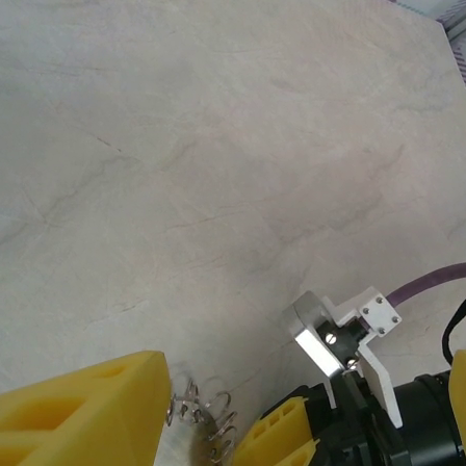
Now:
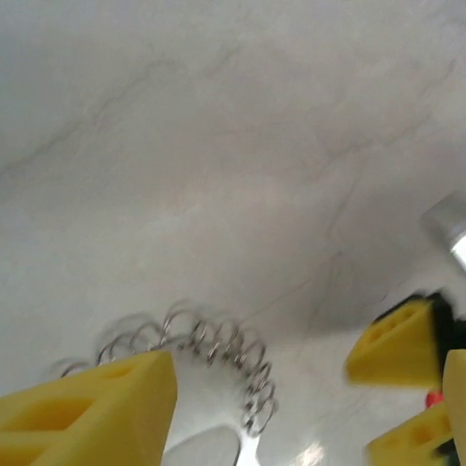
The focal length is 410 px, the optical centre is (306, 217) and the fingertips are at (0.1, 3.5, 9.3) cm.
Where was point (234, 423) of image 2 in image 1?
out of view
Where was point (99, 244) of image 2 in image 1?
[40, 348]
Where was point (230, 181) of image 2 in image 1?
[181, 274]
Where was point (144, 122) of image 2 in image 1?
[95, 218]
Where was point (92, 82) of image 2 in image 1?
[44, 181]
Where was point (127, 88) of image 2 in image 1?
[80, 186]
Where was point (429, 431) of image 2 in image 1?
out of view
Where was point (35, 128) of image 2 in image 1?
out of view
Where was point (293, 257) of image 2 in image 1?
[243, 349]
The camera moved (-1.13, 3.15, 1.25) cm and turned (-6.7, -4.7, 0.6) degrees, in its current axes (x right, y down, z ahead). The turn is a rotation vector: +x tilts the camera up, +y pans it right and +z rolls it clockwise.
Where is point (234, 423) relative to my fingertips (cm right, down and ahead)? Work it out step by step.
Match in image 1: out of view, so can't triangulate
Depth: about 24.5 cm
Right of the camera = (x - centre x) * depth / focal length = (234 - 306) * 24.5 / 410 = -4.3 cm
Down from the camera = (y - centre y) * depth / focal length = (423 - 217) * 24.5 / 410 = 12.3 cm
Offset = (right, down, depth) - fingertips = (-4.3, 12.3, 24.5) - (0.1, 3.5, 9.3) = (-4.4, 8.8, 15.2) cm
If I closed now, would that point be between the fingertips? no
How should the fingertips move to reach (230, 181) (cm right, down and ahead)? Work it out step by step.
Match in image 1: (181, 274)
Lens distortion: small
With the camera's turn undone = (181, 274) rotated by (6.7, 4.7, -0.6) degrees = (218, 226)
Parallax in y = 226 - 181 = 45 px
Pixels from centre = 226 - 217 = 9 px
Depth = (focal length * move down - pixels from centre * move ahead) / parallax = (410 * 3.15 - 9 * 1.25) / 45 = (1291.5 - 11.25) / 45 = 1280.25 / 45 = 28.4 cm
Right of the camera = (x - centre x) * depth / focal length = (230 - 306) * 28.4 / 410 = -5.3 cm
Down from the camera = (y - centre y) * depth / focal length = (181 - 217) * 28.4 / 410 = -2.5 cm
Offset = (right, down, depth) - fingertips = (-5.3, -2.5, 28.4) - (0.1, 3.5, 9.3) = (-5.4, -6.0, 19.1) cm
If I closed now, would that point be between the fingertips? no
